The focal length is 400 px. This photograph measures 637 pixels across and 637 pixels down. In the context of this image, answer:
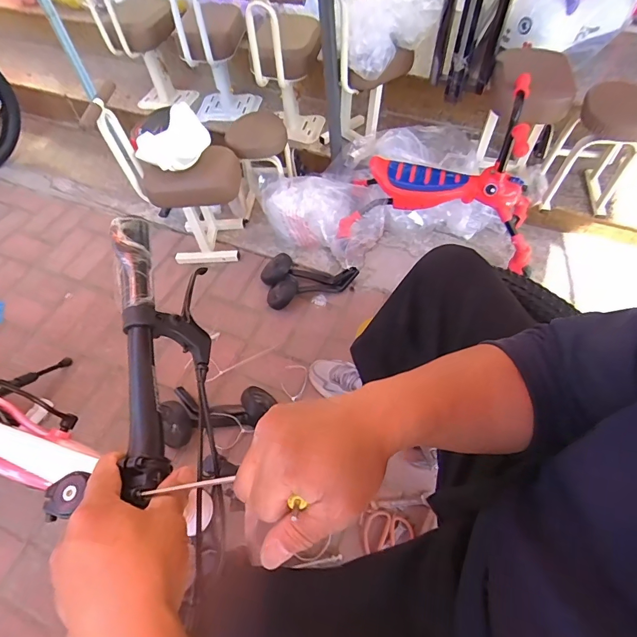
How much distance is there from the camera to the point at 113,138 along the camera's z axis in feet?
3.19

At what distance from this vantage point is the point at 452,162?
49.18 inches

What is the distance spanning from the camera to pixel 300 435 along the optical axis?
0.873 feet

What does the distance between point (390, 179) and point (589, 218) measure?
1.990 feet

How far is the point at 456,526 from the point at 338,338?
2.276 feet

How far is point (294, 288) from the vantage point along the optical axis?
3.719 ft

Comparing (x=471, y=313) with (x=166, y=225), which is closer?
(x=471, y=313)

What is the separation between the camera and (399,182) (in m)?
1.14

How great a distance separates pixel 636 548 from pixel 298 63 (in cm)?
134.2

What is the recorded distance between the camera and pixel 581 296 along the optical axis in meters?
1.28

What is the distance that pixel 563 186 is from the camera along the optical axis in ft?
4.04

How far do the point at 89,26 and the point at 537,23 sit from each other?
1.55 m

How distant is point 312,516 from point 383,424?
0.254ft

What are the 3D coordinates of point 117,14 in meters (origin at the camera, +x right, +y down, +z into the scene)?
(-0.613, -0.928, 1.222)

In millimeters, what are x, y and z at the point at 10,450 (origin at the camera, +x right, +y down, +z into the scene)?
(-418, 180, 544)

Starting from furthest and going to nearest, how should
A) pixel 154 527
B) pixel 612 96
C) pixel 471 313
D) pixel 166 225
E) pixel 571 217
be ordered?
pixel 166 225 > pixel 571 217 > pixel 612 96 > pixel 471 313 > pixel 154 527

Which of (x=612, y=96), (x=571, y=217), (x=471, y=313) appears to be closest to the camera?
(x=471, y=313)

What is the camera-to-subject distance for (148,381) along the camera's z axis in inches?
14.61

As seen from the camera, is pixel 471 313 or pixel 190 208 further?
pixel 190 208

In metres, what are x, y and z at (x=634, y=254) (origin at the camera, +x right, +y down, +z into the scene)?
(0.942, -0.191, 1.196)

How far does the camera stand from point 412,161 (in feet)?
3.88

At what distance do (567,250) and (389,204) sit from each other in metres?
0.58

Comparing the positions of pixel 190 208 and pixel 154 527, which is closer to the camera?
pixel 154 527
